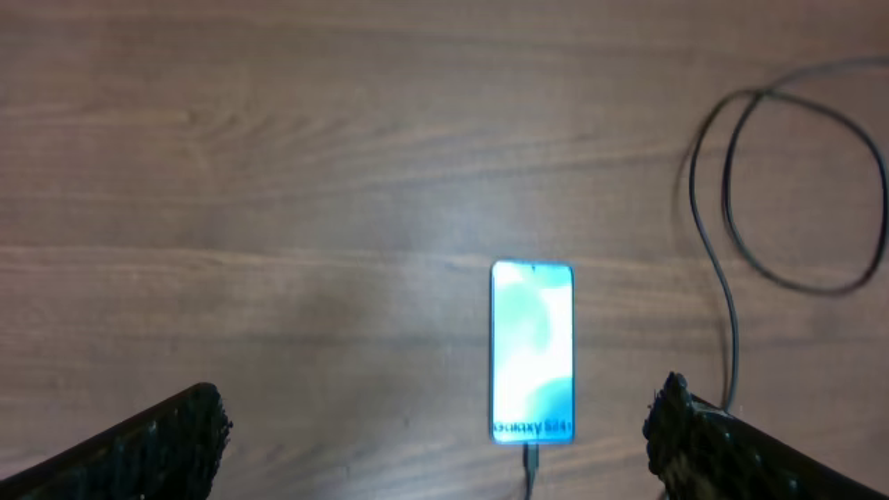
How far does the camera sit from the phone @ <532, 354>?
A. 23.7 cm
B. 40.0 cm
=> B
the phone @ <532, 354> how wide
A. 3.2 cm
B. 11.5 cm
C. 4.9 cm
D. 7.5 cm
=> D
I'd like the real length of the phone @ <532, 354>, please.
A. 15.8 cm
B. 27.6 cm
=> A
